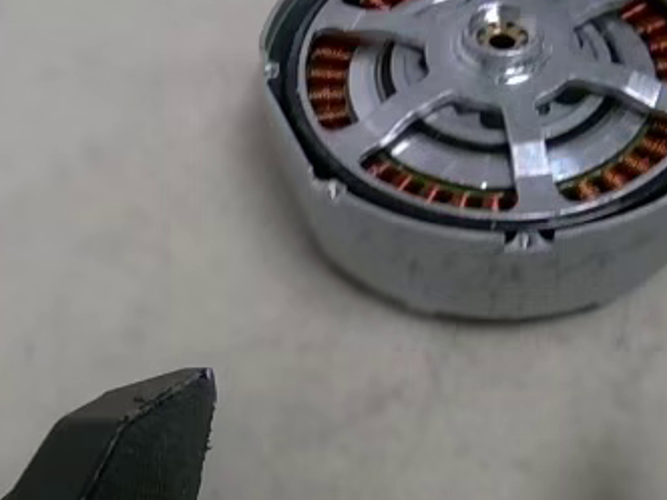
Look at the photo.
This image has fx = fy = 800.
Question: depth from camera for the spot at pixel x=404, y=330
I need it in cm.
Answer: ~11.9 centimeters

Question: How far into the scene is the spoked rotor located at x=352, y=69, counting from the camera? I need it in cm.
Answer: ~12.5 centimeters

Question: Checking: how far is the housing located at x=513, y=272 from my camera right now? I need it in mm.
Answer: ~105 millimeters

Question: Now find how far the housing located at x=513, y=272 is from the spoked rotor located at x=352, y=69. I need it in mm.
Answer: ~42 millimeters

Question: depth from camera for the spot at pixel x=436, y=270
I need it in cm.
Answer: ~10.8 centimeters

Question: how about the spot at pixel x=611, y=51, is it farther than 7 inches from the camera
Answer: Nope

